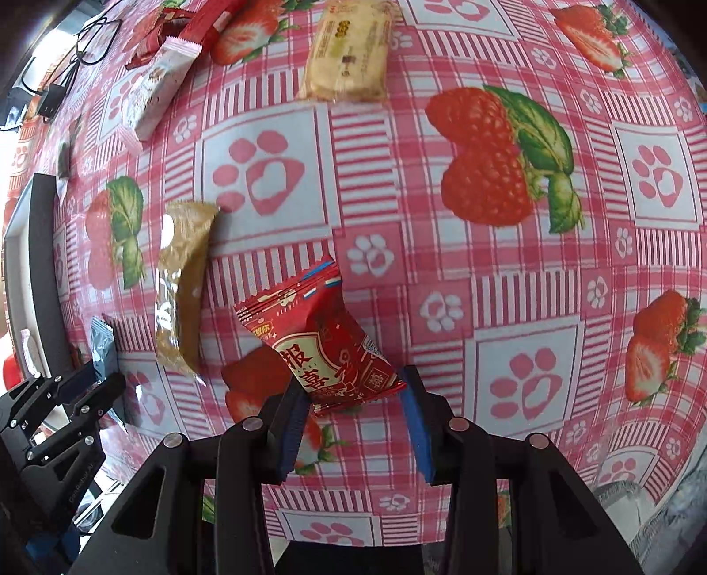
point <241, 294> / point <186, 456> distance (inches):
3.6
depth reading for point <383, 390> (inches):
3.5
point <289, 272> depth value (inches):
4.8
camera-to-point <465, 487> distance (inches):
1.5
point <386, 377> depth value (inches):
3.5
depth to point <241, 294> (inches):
5.0
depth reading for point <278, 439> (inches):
2.3
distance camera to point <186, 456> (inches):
1.8
